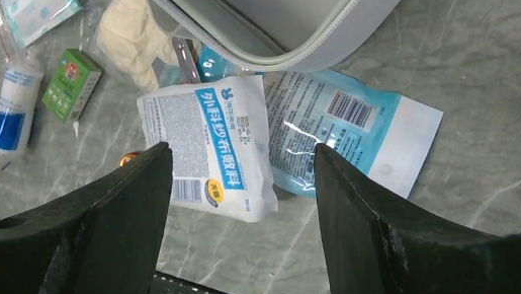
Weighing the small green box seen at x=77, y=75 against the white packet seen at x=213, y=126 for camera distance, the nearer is the white packet.
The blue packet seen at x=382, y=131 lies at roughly 25cm from the camera.
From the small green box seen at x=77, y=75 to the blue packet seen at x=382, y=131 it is 26cm.
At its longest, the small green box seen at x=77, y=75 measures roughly 6cm.
